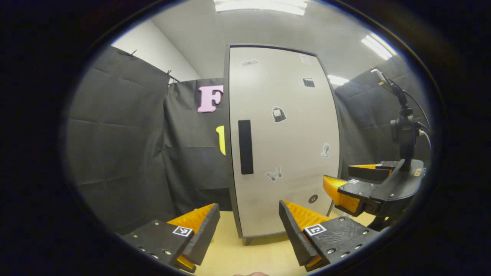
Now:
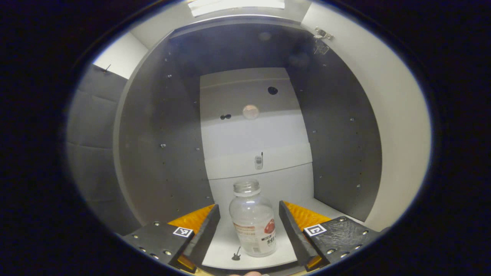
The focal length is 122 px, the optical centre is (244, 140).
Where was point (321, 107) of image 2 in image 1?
hidden
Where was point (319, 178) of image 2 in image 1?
hidden
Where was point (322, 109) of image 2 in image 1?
hidden
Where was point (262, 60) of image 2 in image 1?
hidden
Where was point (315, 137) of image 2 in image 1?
hidden
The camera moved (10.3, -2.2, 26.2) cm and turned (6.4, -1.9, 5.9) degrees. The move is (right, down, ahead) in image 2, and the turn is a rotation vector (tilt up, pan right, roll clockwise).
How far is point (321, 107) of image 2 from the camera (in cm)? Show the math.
Same point in image 1: hidden, so can't triangulate
Estimated depth ≈ 29.2 cm
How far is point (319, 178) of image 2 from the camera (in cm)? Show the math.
Same point in image 1: hidden, so can't triangulate
Estimated depth ≈ 34.9 cm
